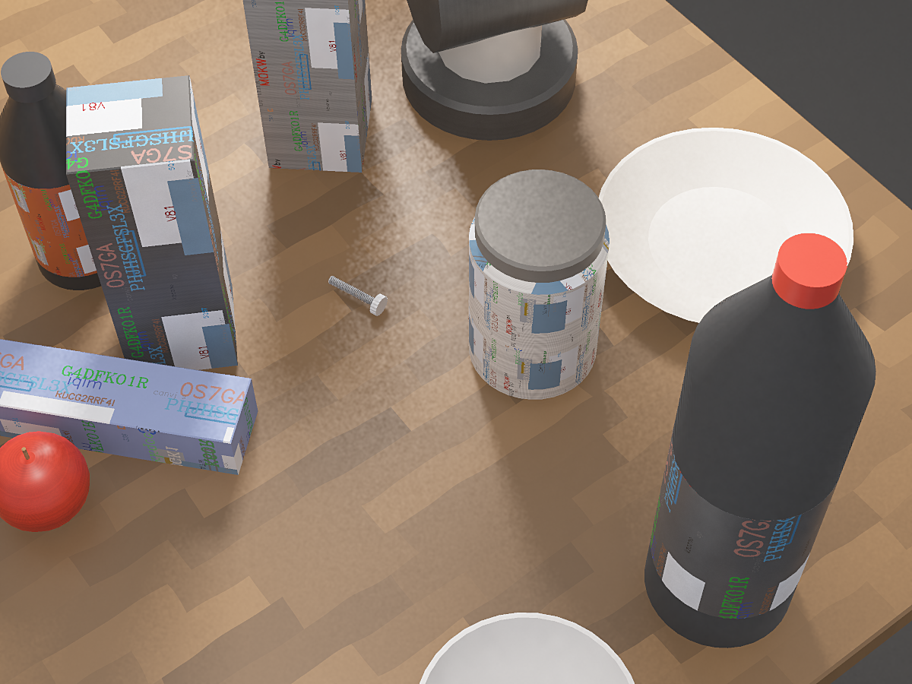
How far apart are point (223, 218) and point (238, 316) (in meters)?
0.086

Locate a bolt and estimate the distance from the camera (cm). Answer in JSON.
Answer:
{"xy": [374, 302], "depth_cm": 103.9}

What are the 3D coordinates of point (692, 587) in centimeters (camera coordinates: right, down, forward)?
(13.1, 13.5, 86.5)

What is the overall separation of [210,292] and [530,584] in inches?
10.36

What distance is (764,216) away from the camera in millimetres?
1091

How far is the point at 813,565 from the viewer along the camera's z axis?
94.2 centimetres

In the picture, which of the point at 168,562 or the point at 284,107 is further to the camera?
the point at 284,107

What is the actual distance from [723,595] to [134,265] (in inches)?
15.37

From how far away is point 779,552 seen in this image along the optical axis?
2.682ft

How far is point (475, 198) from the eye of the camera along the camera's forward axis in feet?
3.633

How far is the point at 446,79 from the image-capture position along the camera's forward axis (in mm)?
1126

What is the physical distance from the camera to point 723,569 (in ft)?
2.735

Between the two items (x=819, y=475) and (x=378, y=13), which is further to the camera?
(x=378, y=13)

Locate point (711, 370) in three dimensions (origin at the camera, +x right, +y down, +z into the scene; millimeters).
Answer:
(119, 13, 731)

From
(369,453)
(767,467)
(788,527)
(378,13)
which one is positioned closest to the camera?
(767,467)

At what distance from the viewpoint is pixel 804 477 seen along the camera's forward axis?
75.3 cm

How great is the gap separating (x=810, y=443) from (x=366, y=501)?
332 millimetres

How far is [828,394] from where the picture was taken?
71.3 centimetres
